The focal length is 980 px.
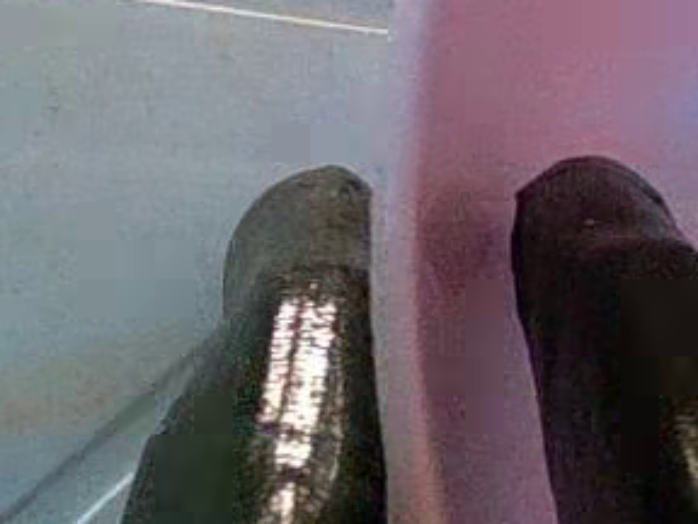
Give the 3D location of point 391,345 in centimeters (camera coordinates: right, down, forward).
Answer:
(0.3, 0.6, 7.5)

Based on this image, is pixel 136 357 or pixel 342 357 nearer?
pixel 342 357

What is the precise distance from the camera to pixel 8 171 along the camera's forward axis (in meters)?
0.101

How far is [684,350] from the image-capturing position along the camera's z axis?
0.216ft

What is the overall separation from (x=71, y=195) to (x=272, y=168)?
21mm

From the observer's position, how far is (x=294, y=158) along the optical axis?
4.32 inches

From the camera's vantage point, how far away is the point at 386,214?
8.5 centimetres

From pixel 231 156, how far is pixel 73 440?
0.109 feet

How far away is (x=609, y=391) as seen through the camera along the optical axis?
0.218 feet

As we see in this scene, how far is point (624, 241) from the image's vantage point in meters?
0.074

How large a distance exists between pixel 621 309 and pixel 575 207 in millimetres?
15

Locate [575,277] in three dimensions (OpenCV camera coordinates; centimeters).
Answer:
(1.7, 0.1, 7.3)

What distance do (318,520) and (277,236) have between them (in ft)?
0.107

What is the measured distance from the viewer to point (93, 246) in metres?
0.101

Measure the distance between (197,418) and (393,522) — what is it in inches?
0.65

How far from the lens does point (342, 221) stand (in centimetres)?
8.6

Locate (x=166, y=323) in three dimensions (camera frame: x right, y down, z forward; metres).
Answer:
(-0.018, 0.006, 0.100)

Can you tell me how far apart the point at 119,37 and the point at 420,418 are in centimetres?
6.0

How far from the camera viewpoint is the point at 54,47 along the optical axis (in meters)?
0.106

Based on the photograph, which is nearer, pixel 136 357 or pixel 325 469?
pixel 325 469
